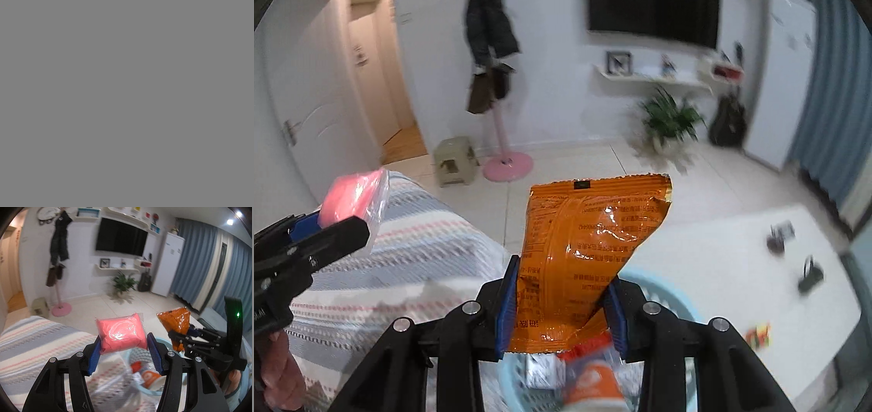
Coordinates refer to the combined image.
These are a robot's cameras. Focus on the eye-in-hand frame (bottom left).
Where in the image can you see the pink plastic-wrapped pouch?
(121,333)

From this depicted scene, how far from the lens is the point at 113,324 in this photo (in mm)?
112

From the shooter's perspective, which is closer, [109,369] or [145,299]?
[109,369]

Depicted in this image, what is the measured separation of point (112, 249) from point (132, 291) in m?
1.175

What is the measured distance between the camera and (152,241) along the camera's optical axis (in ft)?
5.993

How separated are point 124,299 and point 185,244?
221.7 centimetres

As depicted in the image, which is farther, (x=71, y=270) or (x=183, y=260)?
(x=183, y=260)

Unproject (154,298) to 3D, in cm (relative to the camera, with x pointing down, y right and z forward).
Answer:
(-31.9, 71.1, 231.0)

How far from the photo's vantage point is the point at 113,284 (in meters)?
1.976

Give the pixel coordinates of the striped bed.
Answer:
[36, 342]

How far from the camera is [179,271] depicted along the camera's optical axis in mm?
2156

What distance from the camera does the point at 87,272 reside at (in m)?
1.514

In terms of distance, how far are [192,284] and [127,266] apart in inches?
66.31

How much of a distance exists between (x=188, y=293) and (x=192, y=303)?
267mm

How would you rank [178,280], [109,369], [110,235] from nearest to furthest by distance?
[109,369] → [110,235] → [178,280]

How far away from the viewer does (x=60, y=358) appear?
189mm

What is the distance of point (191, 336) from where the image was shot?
173mm

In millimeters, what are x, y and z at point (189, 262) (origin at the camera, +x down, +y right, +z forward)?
(-1257, 1627, 1881)

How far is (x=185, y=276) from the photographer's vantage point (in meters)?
2.091
